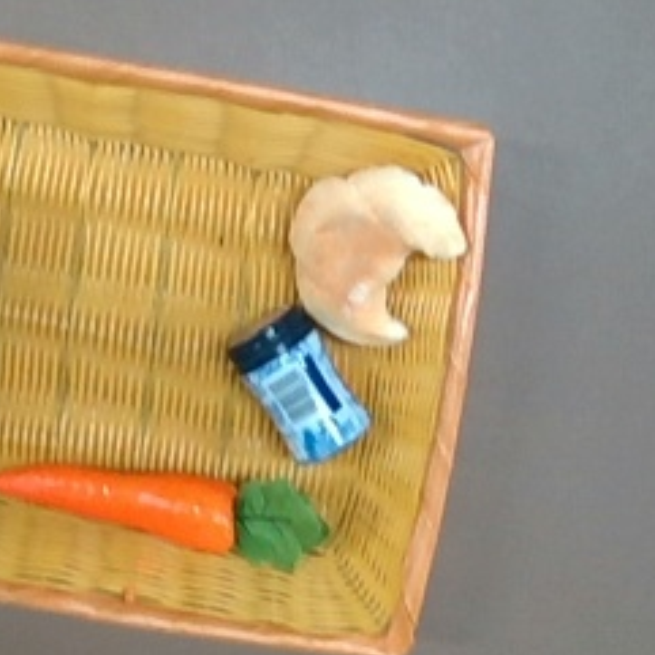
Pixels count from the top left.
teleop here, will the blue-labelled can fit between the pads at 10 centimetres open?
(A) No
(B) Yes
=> (B)
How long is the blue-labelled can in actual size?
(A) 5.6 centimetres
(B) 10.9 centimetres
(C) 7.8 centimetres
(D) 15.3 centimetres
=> (C)
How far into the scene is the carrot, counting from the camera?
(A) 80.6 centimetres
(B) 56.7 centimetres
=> (B)
